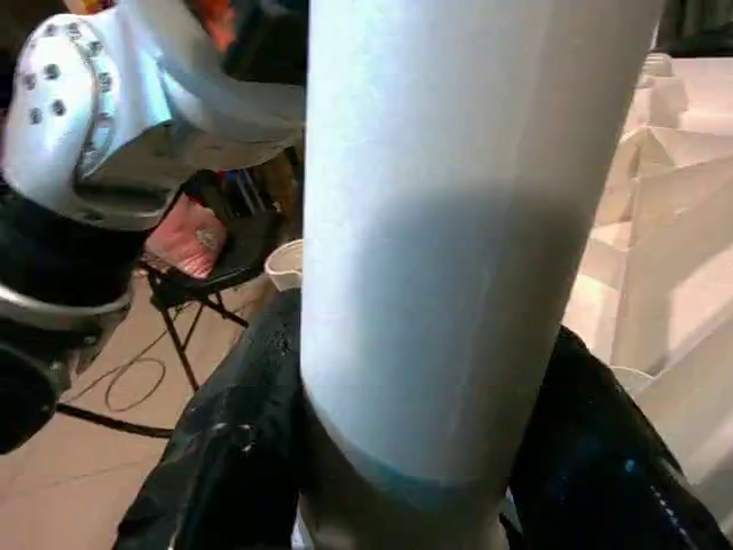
From where this photo was taken, how far away is the tube located at (x=458, y=229) in inches? A rough figure will do.
Answer:
2
Give the depth of point (x=241, y=382) relative to the camera. Answer in inches. A rough figure will do.
Answer:
3
Please report the distance between the lens and point (x=604, y=405). Answer in inches. A rough figure will do.
Answer:
3
Point (x=338, y=457) — depth in inches? A rough figure will do.
Answer:
3
How far does the camera sit from point (x=537, y=232) in inches? A rough figure will do.
Answer:
2
